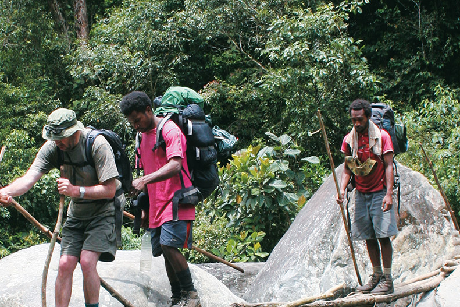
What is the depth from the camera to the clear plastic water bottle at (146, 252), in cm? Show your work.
Opposite edges: (148, 230), (144, 272)
Real size across the view ≈ 36.6 cm
Apparent size = √((148 − 144)² + (272 − 230)²) = 42 px
Focal length ≈ 600 px
Depth = focal length × real size / apparent size = 600 × 36.6 / 42 = 522.9 cm
